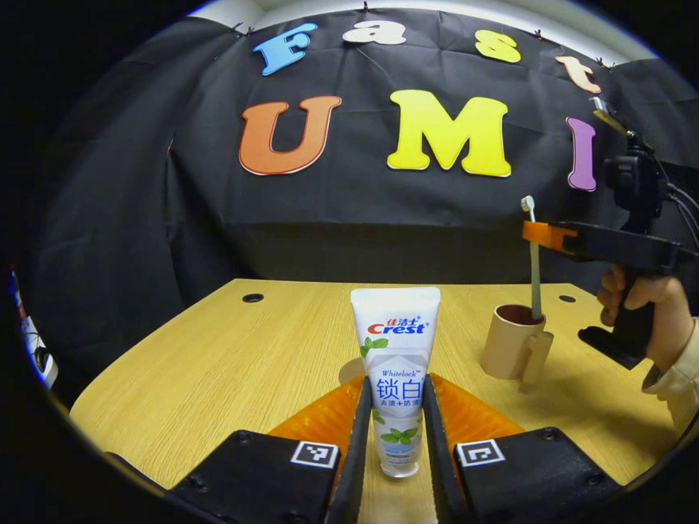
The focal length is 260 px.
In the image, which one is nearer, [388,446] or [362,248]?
[388,446]

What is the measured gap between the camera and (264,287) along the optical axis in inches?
24.80

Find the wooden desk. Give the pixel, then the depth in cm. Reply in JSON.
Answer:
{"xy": [228, 364], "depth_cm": 31.0}

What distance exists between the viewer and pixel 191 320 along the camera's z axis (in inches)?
16.96

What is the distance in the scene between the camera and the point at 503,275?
63.3 centimetres

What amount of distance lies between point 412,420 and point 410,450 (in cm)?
4.0

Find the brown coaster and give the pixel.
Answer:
[349,372]

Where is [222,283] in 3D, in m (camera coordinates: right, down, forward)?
(-0.390, 0.068, 0.706)

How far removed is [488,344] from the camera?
27.8 cm

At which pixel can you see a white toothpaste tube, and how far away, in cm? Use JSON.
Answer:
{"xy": [395, 341], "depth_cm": 11.4}

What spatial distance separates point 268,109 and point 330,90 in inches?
7.38

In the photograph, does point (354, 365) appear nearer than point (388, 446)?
No

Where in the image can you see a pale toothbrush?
(534, 266)

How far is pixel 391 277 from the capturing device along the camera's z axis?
2.167 ft

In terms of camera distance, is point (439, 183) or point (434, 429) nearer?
point (434, 429)

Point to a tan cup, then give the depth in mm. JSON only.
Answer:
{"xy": [509, 347], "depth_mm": 245}

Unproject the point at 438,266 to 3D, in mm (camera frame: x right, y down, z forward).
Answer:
(233, 12, 641)

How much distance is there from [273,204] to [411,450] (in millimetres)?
645

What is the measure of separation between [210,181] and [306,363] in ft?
1.99

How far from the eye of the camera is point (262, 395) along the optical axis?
0.26m

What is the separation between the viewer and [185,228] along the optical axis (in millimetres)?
633

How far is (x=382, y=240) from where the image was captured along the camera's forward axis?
2.088 ft
